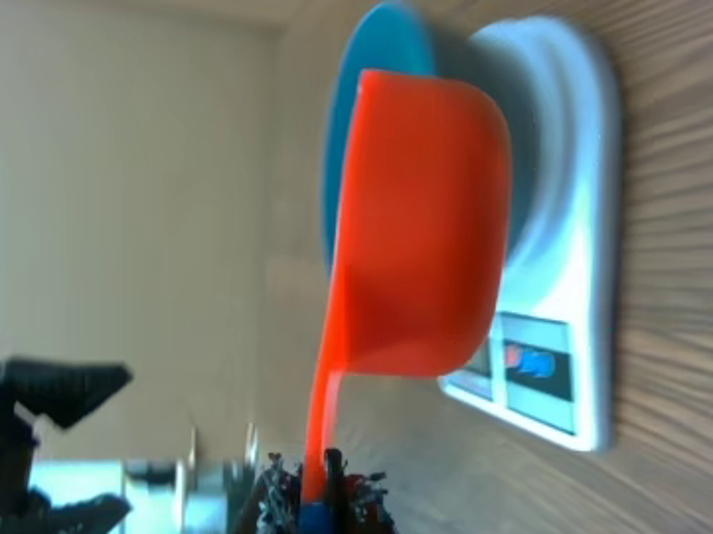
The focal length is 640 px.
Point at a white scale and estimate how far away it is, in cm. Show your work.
Location: (538, 378)
Edges: (524, 427), (544, 18)
Apparent size = sqrt((544 - 524)**2 + (427 - 18)**2) = 409 px
Real size ~ 21.1 cm
Depth = focal length * real size / apparent size = 640 * 21.1 / 409 = 33.0 cm
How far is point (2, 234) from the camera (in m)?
0.99
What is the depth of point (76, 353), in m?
1.04
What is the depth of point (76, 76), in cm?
100.0
